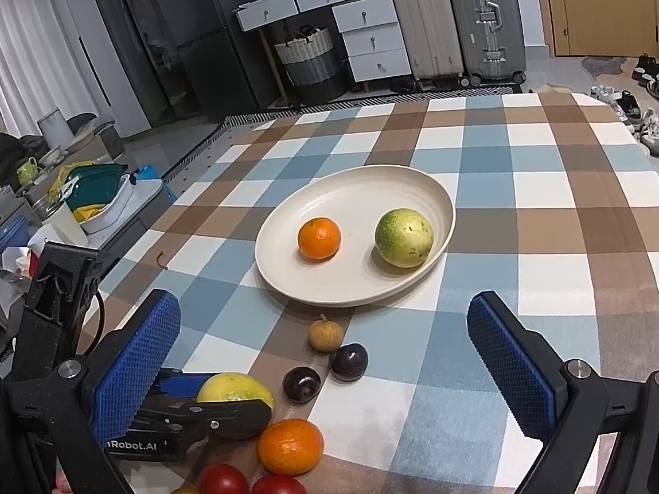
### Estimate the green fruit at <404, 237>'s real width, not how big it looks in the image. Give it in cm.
Best guess: 5.2cm.

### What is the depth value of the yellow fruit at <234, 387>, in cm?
Around 20.0cm.

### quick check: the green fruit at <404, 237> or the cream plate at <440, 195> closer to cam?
The green fruit, it seems.

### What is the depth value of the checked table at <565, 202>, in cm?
31.0cm, roughly.

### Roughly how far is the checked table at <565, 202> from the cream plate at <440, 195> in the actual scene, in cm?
roughly 14.2cm

